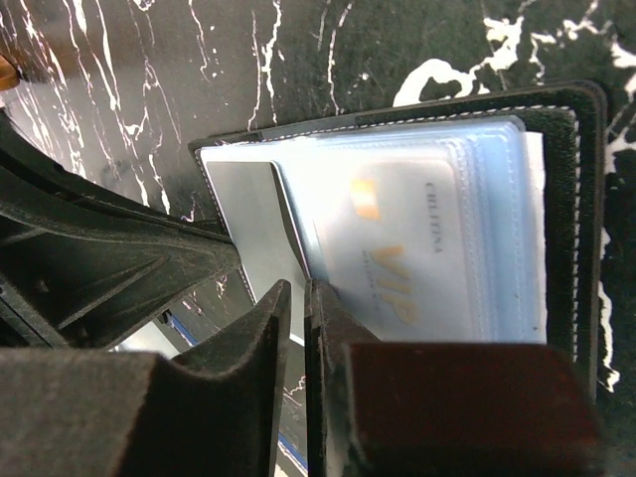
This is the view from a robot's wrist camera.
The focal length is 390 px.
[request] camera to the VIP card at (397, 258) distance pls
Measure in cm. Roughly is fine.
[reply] 11
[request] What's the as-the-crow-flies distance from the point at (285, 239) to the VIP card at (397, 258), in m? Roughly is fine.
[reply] 0.05
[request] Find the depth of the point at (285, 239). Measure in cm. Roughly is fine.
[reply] 15
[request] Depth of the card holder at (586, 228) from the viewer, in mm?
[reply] 80
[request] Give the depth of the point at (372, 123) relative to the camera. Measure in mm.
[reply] 108
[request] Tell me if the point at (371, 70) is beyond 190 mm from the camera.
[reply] No
